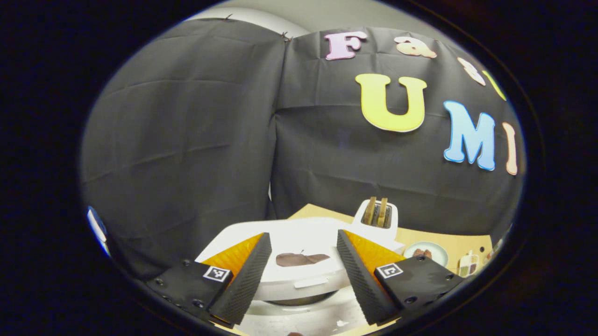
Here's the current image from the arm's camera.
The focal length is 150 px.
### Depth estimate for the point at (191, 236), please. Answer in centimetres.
It's roughly 60 centimetres from the lens.

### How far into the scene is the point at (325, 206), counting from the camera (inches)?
It's roughly 32 inches from the lens.

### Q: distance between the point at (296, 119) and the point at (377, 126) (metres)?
About 0.45 metres apart.

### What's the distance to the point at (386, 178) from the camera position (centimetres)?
Close to 61 centimetres.

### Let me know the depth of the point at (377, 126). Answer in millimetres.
The point at (377, 126) sits about 587 millimetres away.

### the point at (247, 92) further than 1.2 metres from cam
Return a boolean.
false

